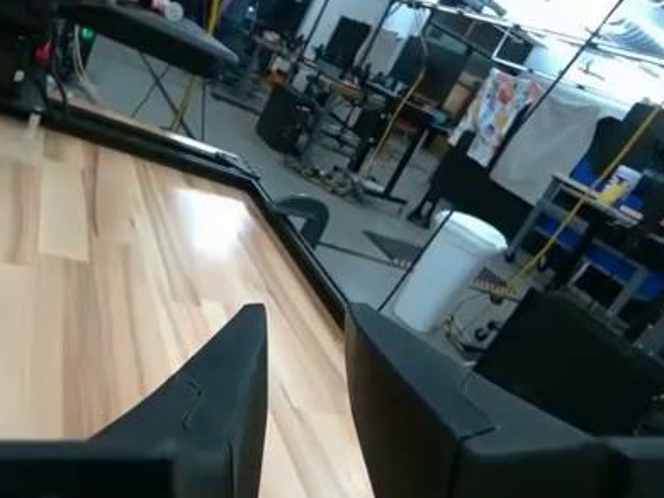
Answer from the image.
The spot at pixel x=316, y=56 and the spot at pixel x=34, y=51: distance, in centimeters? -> roughly 480.0 cm
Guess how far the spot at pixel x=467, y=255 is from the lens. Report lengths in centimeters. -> roughly 291.6 cm
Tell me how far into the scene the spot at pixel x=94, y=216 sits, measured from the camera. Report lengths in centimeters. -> roughly 51.2 cm
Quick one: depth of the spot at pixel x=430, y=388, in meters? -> roughly 0.074 m
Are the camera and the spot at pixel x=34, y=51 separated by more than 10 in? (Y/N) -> Y
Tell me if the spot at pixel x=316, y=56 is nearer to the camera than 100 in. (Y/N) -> N
